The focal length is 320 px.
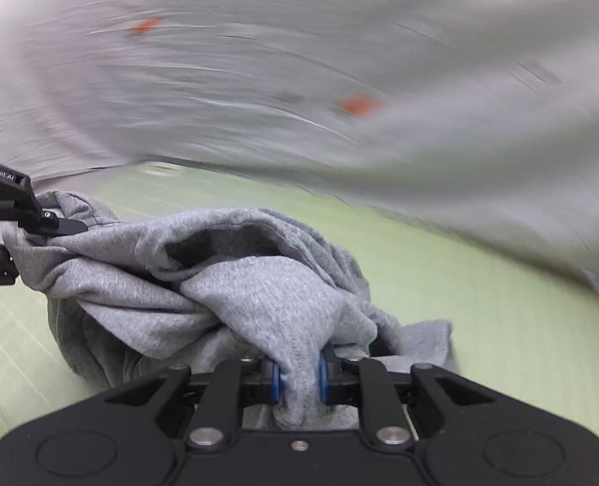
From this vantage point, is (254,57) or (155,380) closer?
(155,380)

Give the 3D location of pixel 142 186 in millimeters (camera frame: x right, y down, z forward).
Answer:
(-313, -118, 579)

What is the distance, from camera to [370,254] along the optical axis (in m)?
0.46

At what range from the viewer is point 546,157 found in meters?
0.38

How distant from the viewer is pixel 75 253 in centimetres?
12.8

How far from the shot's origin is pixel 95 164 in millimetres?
645

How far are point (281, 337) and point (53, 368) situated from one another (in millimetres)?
337

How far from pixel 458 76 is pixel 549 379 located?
0.44m

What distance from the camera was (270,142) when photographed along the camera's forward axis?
565mm

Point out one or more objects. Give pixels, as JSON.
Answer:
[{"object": "grey garment", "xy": [219, 285]}]

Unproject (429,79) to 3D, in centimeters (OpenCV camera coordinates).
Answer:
(19.5, -25.2, 41.2)

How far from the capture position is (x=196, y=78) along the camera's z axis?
533 millimetres

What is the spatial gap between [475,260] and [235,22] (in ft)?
1.86

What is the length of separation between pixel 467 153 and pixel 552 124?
155 millimetres

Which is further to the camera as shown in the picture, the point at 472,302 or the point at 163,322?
the point at 472,302

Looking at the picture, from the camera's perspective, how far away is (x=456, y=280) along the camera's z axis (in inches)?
16.66

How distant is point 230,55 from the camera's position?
49.3cm

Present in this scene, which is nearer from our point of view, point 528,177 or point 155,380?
point 155,380
